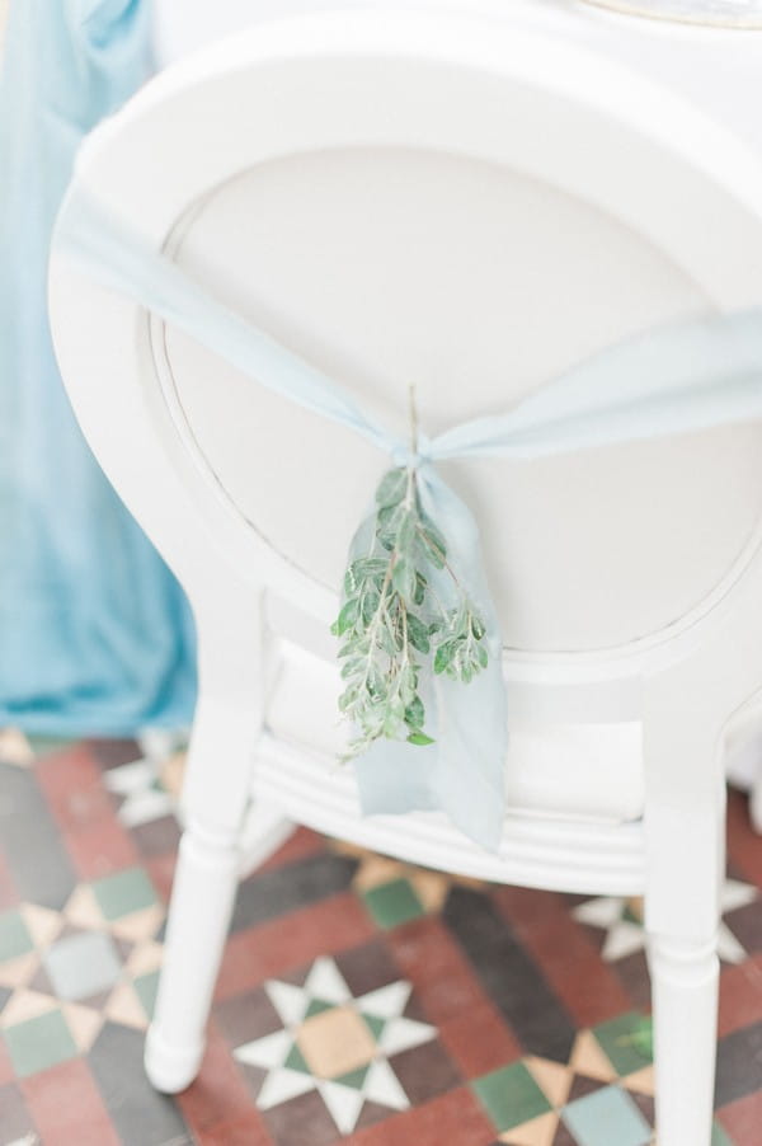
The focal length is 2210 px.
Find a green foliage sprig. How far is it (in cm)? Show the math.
Pixel: (400, 621)
Opposite edges: (393, 738), (413, 466)
Size in pixels = sqrt((413 - 393)**2 + (738 - 466)**2) = 273 px
True size ~ 22.8 cm
Distance = focal length * true size / size in pixels = 2210 * 22.8 / 273 = 184.6 cm
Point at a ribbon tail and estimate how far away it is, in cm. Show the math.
Pixel: (448, 705)
Opposite edges: (448, 488), (448, 816)
Size in pixels = 816 - 488 = 328 px
True size ~ 29.3 cm
Distance = focal length * true size / size in pixels = 2210 * 29.3 / 328 = 197.4 cm
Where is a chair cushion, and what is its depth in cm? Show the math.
Pixel: (530, 760)
Opposite edges: (268, 696), (641, 788)
Size in pixels = sqrt((641 - 268)**2 + (788 - 696)**2) = 384 px
True size ~ 35.3 cm
Distance = focal length * true size / size in pixels = 2210 * 35.3 / 384 = 203.2 cm
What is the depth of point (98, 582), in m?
2.918
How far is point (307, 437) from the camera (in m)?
1.831
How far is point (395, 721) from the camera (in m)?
1.890
